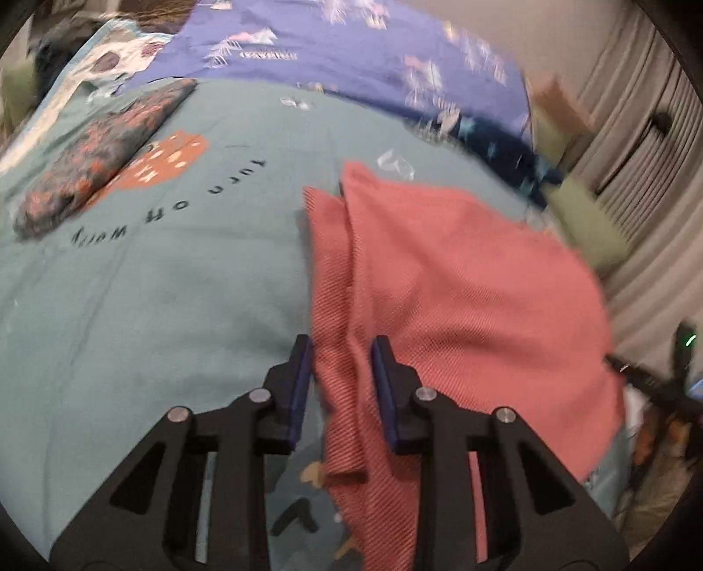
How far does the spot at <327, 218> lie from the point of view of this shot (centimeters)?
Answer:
15.5 centimeters from the camera.
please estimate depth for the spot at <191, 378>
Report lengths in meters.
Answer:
Estimated at 0.090 meters.
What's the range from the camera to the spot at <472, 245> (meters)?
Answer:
About 0.185 meters.
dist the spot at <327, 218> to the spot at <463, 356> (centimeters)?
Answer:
I get 10.8 centimeters.
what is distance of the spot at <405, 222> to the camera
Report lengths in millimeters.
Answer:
Somewhere near 170 millimeters.
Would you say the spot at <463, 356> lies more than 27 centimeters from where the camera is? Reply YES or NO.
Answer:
NO
